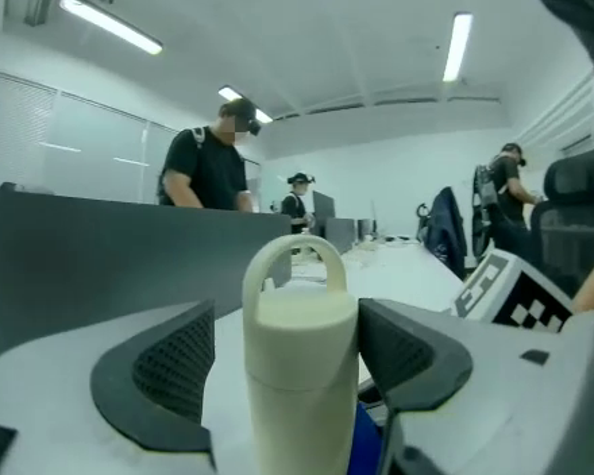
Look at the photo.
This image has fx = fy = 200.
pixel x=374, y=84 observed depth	2.78 metres.
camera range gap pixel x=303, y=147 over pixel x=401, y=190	0.67 metres.
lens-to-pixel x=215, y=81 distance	2.70 metres.
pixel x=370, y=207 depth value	3.48 metres.
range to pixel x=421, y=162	3.07 metres.
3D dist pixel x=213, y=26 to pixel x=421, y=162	3.72 metres.
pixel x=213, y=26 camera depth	1.51 metres.
